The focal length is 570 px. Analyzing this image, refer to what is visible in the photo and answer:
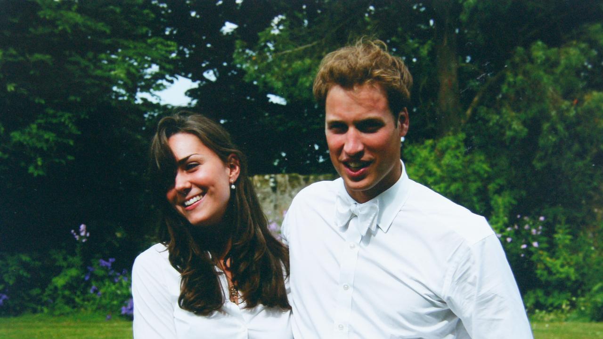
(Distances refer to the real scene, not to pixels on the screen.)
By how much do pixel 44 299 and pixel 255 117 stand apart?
4581 millimetres

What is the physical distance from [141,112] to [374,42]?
6.91m

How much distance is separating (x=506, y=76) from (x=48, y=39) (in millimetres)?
6522

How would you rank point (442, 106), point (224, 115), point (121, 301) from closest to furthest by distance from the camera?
point (121, 301) < point (442, 106) < point (224, 115)

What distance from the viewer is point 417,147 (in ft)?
27.2

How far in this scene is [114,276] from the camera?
306 inches

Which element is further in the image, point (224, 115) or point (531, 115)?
point (224, 115)

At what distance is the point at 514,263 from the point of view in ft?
25.5

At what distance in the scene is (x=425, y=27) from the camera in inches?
358

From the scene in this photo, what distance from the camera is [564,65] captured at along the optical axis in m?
7.81

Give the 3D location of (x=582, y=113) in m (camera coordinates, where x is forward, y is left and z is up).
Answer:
(7.74, -3.84, 0.77)

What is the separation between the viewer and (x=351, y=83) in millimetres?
2240

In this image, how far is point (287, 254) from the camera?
3.03m

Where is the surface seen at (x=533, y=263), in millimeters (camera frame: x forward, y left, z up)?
(7793, -3189, -1301)

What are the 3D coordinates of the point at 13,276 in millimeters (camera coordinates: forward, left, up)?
(7805, 3973, -1472)

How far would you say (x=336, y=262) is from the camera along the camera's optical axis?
7.95 feet

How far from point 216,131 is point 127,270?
220 inches

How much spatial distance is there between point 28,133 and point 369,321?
6.85 meters

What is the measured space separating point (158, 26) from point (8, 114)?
3.22 meters

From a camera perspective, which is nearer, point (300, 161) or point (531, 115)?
point (531, 115)

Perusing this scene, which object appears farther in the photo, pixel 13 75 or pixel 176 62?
pixel 176 62

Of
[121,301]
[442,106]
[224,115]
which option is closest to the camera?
[121,301]

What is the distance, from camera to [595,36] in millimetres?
7801
